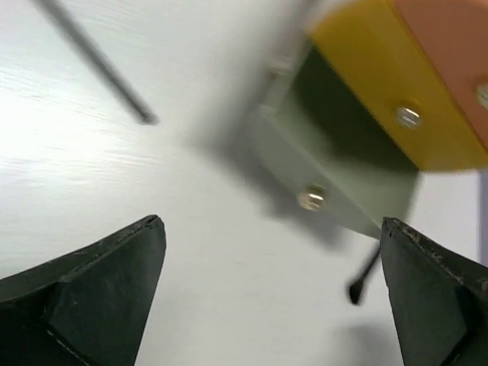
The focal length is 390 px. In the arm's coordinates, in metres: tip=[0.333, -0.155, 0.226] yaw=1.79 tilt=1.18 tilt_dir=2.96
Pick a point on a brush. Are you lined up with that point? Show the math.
Brush: pixel (72, 32)
Going straight down, the gripper lands at: (93, 228)
Gap right in the picture ≈ -0.027 m
Gap up in the picture ≈ 0.150 m
Picture right, in the arm's axes = (cos(yaw), sin(yaw)) = (cos(1.79), sin(1.79)) = (-0.217, 0.976)
Picture up, in the arm's axes = (-sin(yaw), cos(yaw)) = (-0.976, -0.217)
Move = gap right · picture right + gap up · picture up = -0.027 · (-0.217, 0.976) + 0.150 · (-0.976, -0.217) = (-0.141, -0.059) m
Goal = tip + move = (0.333, -0.155) + (-0.141, -0.059) = (0.192, -0.214) m
Length of the move = √((-0.141)² + (-0.059)²) = 0.153 m
Lined up (within 0.02 m)? 0.153 ≥ 0.02, so no
